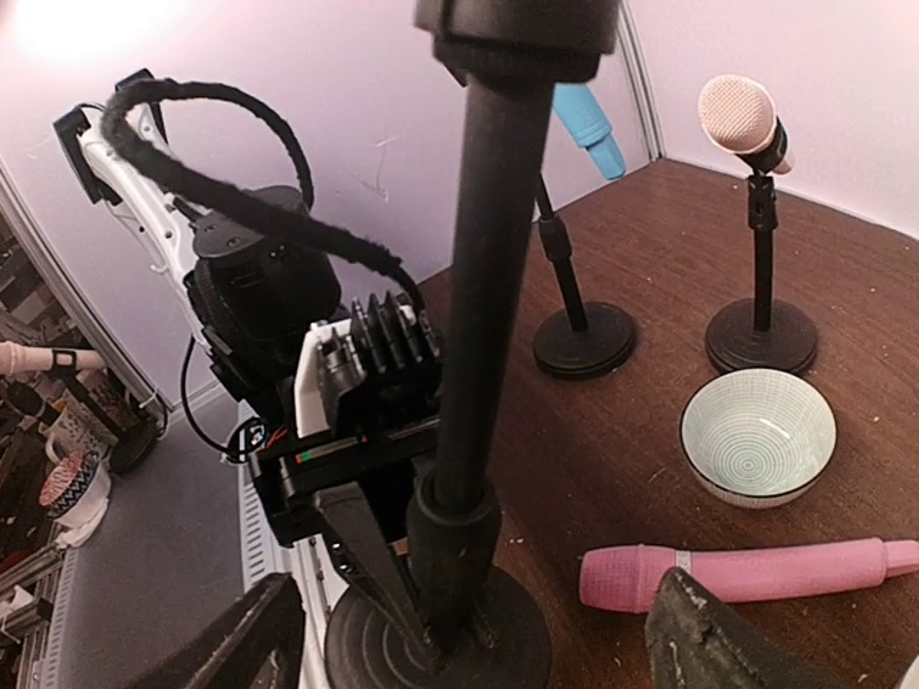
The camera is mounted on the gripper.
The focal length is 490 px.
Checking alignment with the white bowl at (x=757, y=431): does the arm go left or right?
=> Right
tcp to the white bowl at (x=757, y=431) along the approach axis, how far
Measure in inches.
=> 7.9in
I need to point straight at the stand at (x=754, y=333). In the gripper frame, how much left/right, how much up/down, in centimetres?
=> 26.0cm right, 6.4cm down
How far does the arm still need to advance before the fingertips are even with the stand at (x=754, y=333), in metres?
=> 0.300m
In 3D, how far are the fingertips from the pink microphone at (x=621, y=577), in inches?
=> 8.3in
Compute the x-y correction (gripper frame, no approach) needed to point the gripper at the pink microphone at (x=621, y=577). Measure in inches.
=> 3.6in right, 5.9in down
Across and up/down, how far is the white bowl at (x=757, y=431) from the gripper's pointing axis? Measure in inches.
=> 8.5in right, 4.0in down
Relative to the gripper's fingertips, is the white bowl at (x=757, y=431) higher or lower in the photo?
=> Higher
